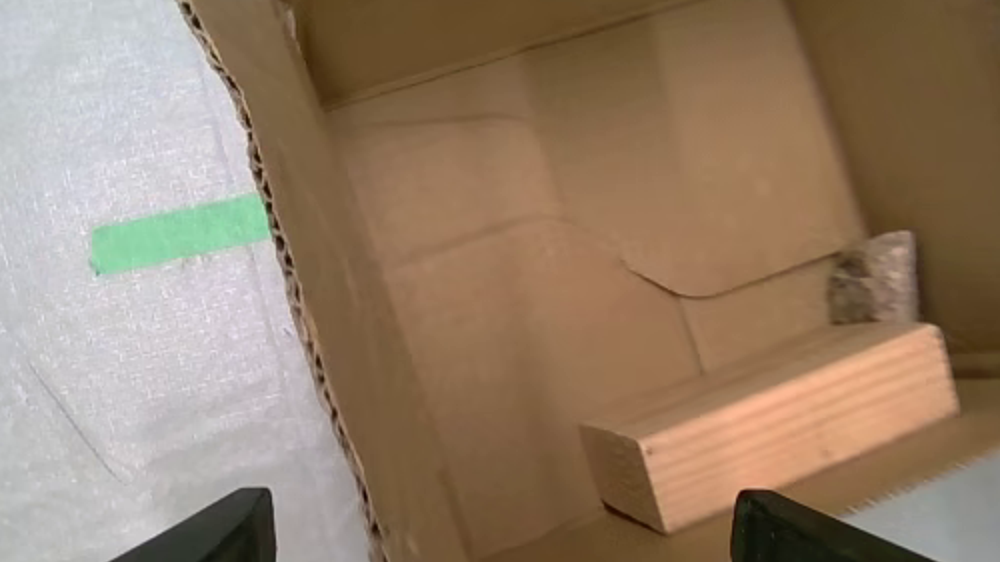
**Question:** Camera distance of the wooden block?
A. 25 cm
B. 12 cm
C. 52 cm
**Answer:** A

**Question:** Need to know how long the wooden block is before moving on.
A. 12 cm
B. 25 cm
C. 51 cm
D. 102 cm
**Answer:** A

